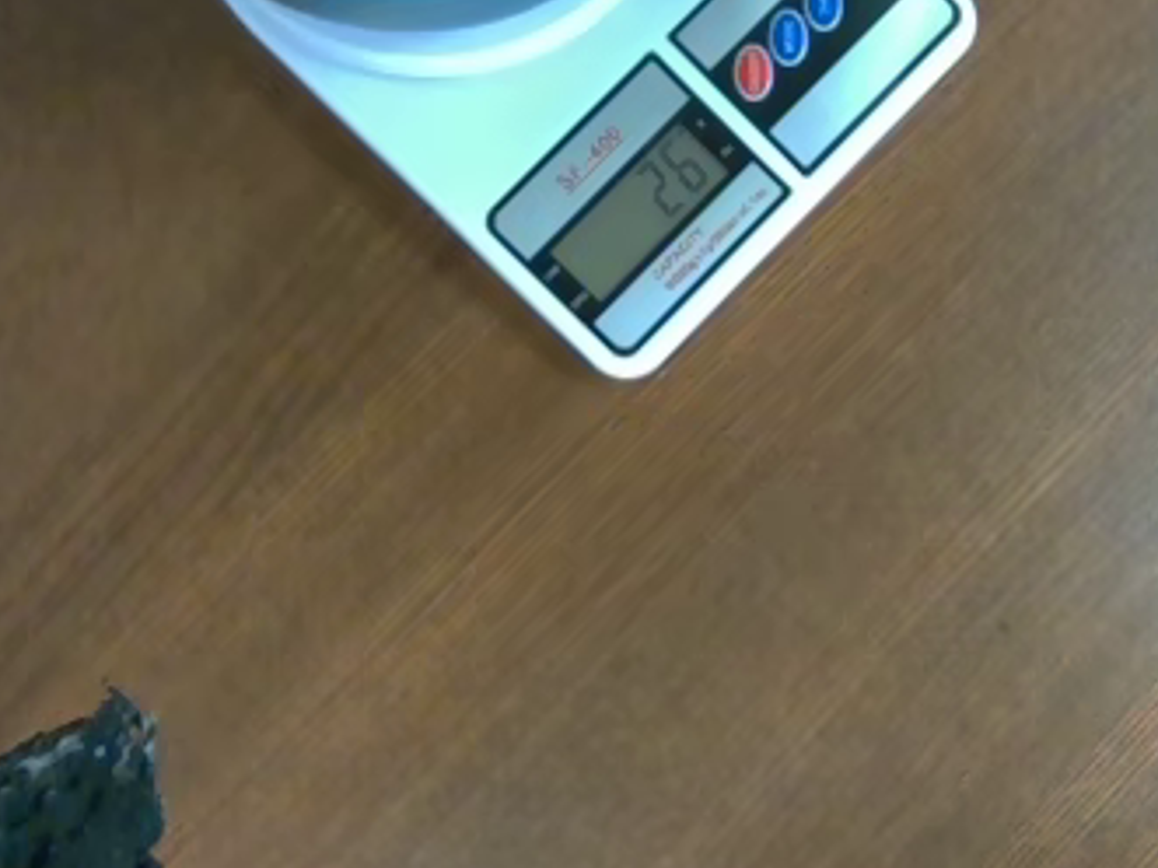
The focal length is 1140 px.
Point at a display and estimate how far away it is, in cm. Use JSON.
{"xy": [673, 176], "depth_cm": 31.8}
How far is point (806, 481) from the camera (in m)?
0.328
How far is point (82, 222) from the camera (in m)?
0.332
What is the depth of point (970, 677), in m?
0.324
